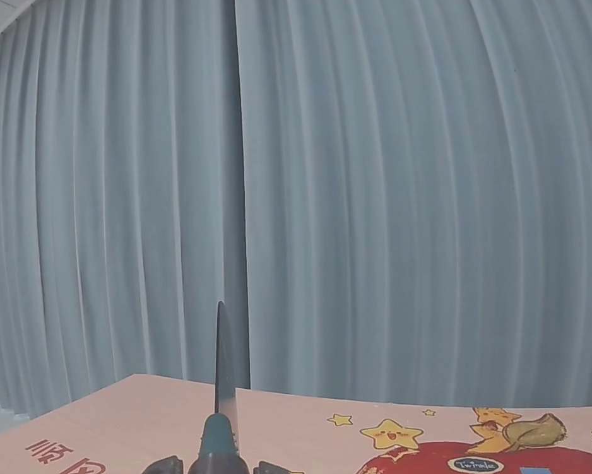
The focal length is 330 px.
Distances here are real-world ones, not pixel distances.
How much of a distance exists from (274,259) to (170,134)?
0.618 meters

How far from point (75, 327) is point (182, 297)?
28.42 inches

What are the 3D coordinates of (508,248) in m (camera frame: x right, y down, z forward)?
(0.606, 0.013, 0.887)

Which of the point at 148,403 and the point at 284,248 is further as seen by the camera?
the point at 284,248

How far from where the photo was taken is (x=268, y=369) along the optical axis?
101.7cm

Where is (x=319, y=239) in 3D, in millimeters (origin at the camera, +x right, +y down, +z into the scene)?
(71, 7, 1018)

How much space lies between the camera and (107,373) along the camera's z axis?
4.149ft

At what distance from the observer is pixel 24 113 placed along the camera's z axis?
1.492 m

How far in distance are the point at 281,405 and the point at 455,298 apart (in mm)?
641

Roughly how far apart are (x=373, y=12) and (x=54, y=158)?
153.2 cm

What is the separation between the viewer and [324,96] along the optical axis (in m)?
1.069

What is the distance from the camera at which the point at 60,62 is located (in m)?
1.413

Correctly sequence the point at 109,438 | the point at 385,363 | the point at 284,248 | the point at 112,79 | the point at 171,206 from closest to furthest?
1. the point at 109,438
2. the point at 385,363
3. the point at 284,248
4. the point at 171,206
5. the point at 112,79

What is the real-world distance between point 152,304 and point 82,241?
504 mm

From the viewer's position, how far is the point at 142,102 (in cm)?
122.1

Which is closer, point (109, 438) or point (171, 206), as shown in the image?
point (109, 438)

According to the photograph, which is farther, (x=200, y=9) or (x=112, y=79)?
(x=112, y=79)

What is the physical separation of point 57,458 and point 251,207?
34.12 inches

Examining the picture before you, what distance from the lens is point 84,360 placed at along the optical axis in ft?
4.243

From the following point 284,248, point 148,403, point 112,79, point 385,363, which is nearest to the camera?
point 148,403

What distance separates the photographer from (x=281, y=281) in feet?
3.451

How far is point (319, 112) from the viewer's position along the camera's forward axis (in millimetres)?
1058

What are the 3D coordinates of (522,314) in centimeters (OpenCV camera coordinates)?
(65.2, 18.9, 85.1)
